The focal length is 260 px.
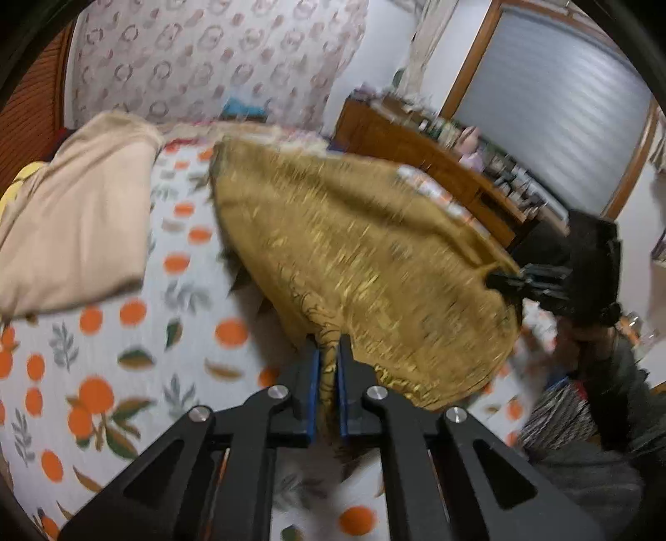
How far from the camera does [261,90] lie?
1.58 metres

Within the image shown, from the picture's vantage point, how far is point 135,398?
10.2 centimetres

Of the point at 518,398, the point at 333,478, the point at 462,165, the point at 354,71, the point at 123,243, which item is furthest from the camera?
the point at 354,71

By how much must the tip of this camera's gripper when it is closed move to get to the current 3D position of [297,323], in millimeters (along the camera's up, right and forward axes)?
(11, -17, 2)

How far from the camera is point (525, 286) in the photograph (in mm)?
210

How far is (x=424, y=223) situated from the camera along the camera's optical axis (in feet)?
0.90

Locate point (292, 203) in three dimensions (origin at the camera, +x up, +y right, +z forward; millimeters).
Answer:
(68, -35, 229)

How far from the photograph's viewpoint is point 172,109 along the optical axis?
1343mm

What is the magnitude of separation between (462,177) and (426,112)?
2.387 ft

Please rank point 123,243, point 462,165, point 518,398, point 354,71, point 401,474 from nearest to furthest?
point 401,474 → point 123,243 → point 518,398 → point 462,165 → point 354,71

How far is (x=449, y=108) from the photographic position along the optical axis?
1.57 m

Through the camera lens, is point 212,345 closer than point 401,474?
No

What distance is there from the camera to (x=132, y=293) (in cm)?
14.3

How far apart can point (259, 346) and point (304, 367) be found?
74 millimetres

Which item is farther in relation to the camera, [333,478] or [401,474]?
[333,478]

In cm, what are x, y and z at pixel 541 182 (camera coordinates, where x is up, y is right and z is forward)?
(61.6, 137.8, 115.8)

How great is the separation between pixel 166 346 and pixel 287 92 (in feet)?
7.22

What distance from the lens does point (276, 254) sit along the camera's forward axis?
0.16 meters

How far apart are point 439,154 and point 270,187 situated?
146.7 centimetres

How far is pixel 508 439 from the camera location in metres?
0.15

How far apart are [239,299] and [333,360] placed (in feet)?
0.32

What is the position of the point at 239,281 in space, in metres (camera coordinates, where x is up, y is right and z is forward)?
(-0.004, -0.069, 0.186)

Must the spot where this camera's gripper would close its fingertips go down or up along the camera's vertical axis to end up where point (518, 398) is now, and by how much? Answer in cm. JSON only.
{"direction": "down", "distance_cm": 9.3}

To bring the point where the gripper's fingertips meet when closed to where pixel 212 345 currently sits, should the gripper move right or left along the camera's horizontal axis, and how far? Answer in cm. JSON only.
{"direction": "left", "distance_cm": 7.4}

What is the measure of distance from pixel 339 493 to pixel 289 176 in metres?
0.28

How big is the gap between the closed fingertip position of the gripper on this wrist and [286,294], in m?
0.04
